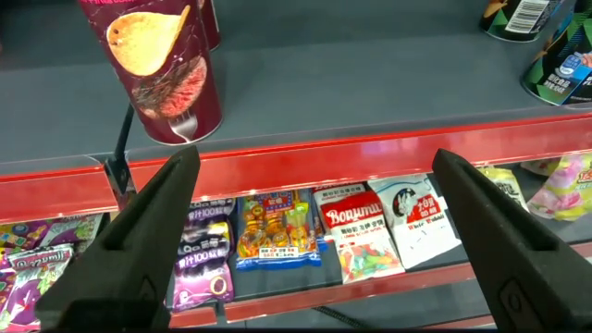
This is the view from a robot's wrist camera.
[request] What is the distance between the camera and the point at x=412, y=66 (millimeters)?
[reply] 312 mm
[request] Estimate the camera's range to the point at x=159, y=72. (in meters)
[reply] 0.19 m
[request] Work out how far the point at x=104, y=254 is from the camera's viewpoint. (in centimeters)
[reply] 7 cm
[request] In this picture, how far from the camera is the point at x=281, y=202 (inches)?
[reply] 25 in
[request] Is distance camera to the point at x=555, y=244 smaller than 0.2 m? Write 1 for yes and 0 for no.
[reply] 1
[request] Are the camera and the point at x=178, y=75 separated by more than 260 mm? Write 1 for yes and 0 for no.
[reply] 0
